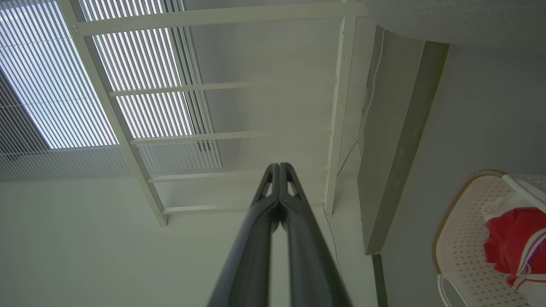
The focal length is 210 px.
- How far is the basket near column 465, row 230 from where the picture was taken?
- 0.437 m.
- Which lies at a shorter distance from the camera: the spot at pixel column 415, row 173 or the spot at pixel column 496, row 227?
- The spot at pixel column 496, row 227.
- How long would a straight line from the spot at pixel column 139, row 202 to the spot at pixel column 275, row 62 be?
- 1.006 m.
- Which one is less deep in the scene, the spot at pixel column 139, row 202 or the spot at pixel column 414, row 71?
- The spot at pixel column 414, row 71.
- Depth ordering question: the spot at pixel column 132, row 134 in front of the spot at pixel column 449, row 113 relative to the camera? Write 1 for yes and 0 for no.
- 0
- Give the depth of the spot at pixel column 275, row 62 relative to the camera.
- 0.926 m.
